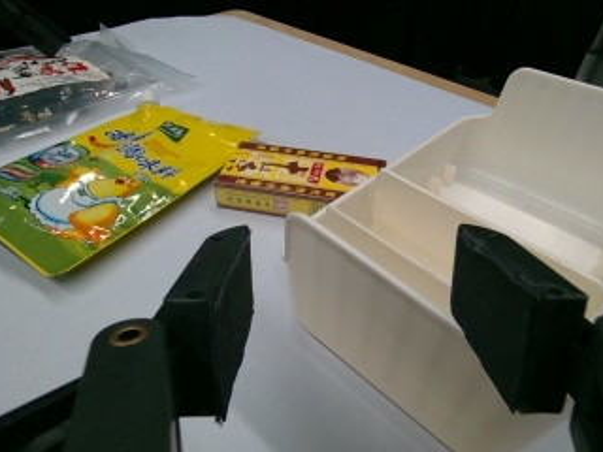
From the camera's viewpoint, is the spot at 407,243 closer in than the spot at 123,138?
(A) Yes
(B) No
A
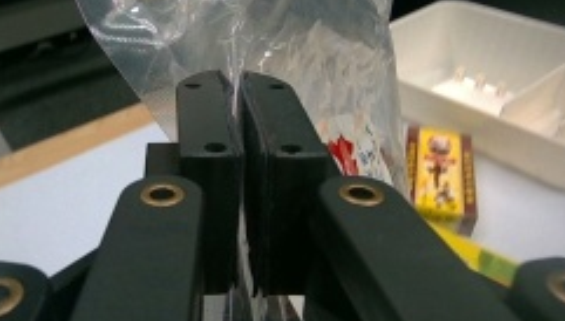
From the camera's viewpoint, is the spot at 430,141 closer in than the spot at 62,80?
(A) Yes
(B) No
A
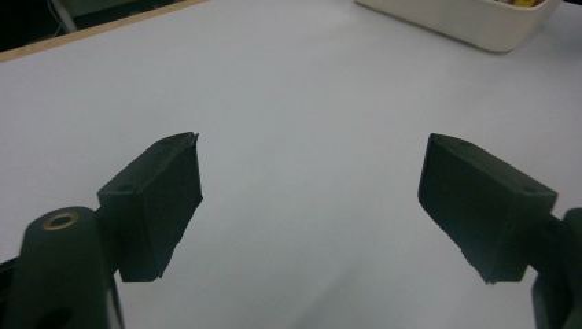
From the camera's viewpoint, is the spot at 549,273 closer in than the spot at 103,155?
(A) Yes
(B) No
A
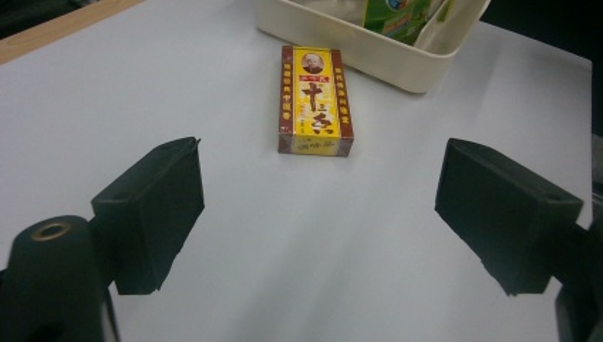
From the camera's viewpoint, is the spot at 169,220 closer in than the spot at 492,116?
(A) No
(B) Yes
B
